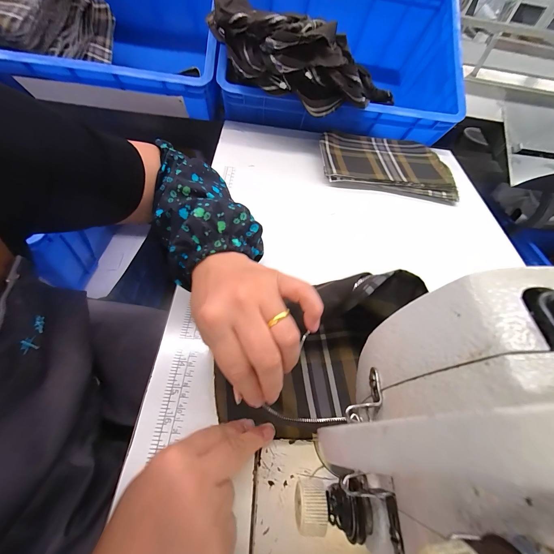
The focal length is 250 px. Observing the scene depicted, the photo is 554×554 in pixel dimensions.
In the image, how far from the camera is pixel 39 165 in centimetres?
24.8

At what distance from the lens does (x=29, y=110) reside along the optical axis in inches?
8.79

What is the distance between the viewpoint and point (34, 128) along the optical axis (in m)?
0.231

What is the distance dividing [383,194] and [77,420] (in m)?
0.580

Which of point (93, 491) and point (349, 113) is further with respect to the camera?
point (349, 113)

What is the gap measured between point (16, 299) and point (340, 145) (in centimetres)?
55.0

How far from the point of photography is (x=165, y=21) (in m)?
0.635

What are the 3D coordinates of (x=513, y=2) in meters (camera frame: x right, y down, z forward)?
(1.546, -1.792, 1.624)

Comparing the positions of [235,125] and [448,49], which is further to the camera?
[448,49]

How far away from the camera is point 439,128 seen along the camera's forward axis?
1.797ft

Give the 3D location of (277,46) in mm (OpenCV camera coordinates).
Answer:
(0, -374, 403)

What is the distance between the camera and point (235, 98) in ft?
1.622

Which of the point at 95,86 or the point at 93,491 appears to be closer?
the point at 93,491

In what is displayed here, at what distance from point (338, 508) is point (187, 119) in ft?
2.157

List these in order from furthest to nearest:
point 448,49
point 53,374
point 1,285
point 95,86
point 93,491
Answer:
1. point 448,49
2. point 95,86
3. point 93,491
4. point 53,374
5. point 1,285

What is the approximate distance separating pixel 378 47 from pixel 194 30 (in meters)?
0.498

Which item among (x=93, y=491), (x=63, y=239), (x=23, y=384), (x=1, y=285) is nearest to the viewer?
(x=1, y=285)

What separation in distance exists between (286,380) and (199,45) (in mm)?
862

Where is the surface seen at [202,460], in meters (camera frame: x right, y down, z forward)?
(-0.051, 0.126, 0.171)

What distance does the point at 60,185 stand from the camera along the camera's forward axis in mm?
265

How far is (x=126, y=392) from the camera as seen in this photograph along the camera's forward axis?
1.067 ft

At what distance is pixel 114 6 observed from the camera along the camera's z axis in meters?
0.616

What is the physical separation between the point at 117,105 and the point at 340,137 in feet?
1.509
